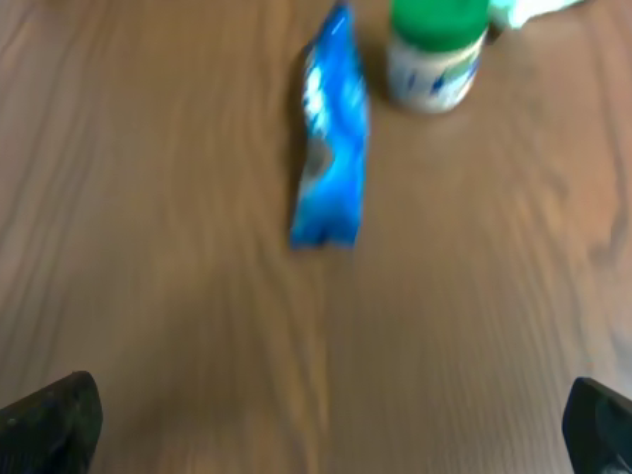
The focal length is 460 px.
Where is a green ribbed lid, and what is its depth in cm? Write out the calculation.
Pixel: (440, 26)
Opposite edges: (392, 26), (485, 26)
Size in pixels = 485 - 392 = 93 px
Actual size ≈ 6.1 cm
Distance from the camera = focal length · actual size / size in pixels = 460 · 6.1 / 93 = 30.2 cm
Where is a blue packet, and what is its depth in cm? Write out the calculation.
Pixel: (337, 118)
Opposite edges: (305, 124), (367, 129)
Size in pixels = √((367 - 305)² + (129 - 124)²) = 62 px
Actual size ≈ 4.7 cm
Distance from the camera = focal length · actual size / size in pixels = 460 · 4.7 / 62 = 34.9 cm
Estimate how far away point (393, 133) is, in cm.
37.1
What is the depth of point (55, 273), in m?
0.367
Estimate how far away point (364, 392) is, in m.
0.296
